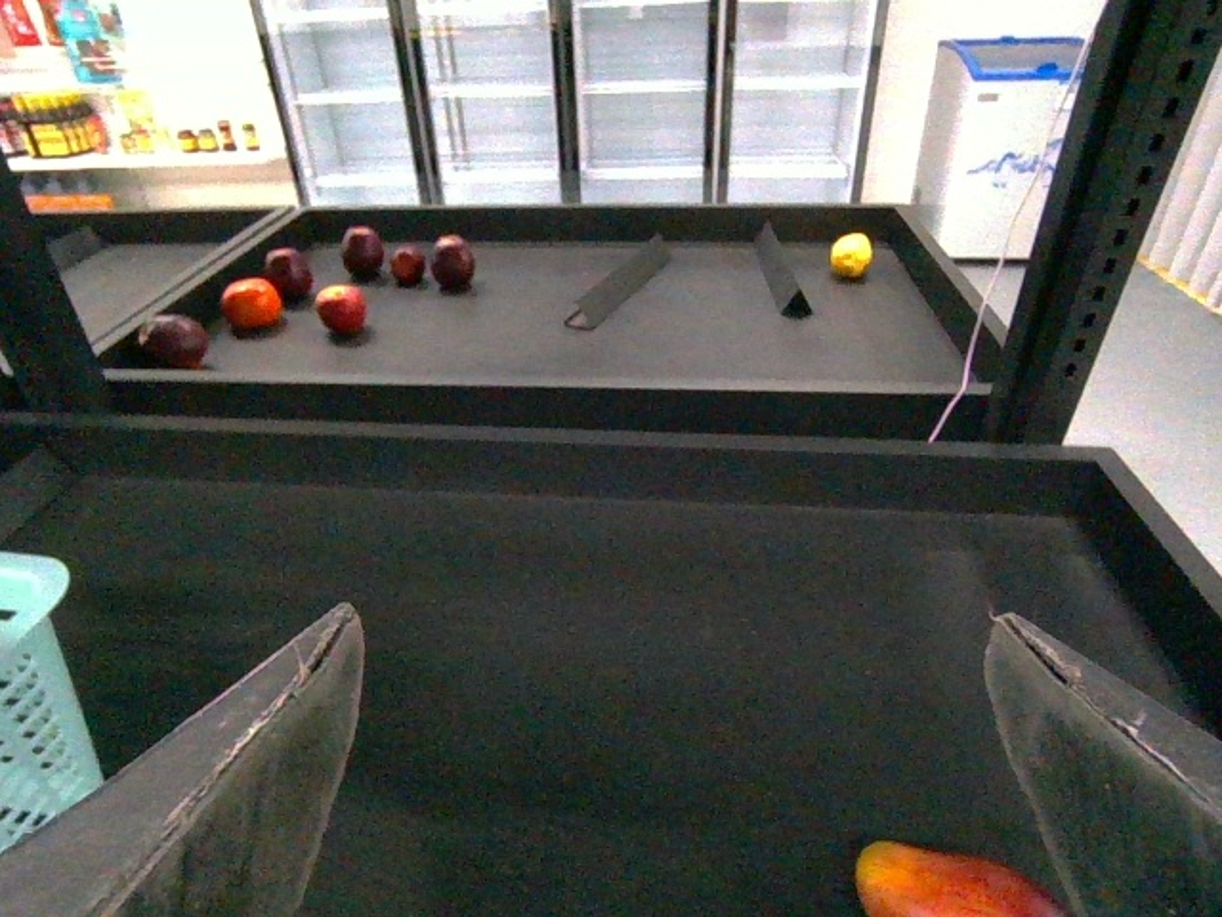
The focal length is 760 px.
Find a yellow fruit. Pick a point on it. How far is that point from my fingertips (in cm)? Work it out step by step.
Where the fingertips would meet: at (670, 638), depth ≈ 10.0 cm
Yellow fruit: at (850, 255), depth ≈ 133.6 cm
Forward = object depth - fingertip depth = 133.6 - 10.0 = 123.6 cm
Right of the fingertips ≈ 41.5 cm
Down from the fingertips ≈ -39.6 cm
Distance = √(forward² + right² + down²) = √(123.6² + 41.5² + (-39.6)²) = 136.3 cm
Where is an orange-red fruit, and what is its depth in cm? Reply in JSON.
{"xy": [955, 885], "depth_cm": 42.9}
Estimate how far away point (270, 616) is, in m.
0.681
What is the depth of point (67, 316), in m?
0.863
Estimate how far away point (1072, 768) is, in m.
0.083
